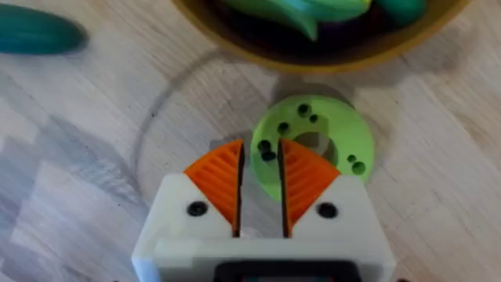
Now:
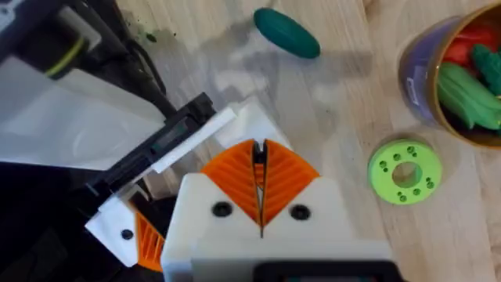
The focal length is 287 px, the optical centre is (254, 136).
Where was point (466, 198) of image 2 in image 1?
[448, 154]
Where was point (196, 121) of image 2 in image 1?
moved
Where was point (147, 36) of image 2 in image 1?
out of view
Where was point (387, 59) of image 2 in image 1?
out of view
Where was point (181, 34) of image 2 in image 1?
out of view
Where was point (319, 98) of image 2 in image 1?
[129, 100]
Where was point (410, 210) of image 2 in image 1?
hidden
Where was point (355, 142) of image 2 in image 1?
[219, 143]
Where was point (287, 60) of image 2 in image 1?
[53, 67]
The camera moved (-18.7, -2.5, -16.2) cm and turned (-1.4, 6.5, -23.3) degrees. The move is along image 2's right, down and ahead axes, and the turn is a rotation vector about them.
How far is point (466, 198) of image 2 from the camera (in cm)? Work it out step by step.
Match in image 1: (448, 154)
Lens distortion: small
Without the rotation = (448, 154) rotated by (1.4, -6.5, 23.3) degrees = (384, 210)
Shift in x = 384 - 466 = -82 px
Pixels from centre = 384 - 254 = 130 px
Depth = (focal length * move right - pixels from centre * move ahead) / shift = (287 * (-18.7) - 130 * (-16.2)) / (-82) = (-5366.9 - (-2106)) / (-82) = -3260.9 / (-82) = 39.8 cm
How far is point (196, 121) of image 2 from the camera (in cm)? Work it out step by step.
Match in image 1: it moved, so can't triangulate
Depth ≈ 19.6 cm
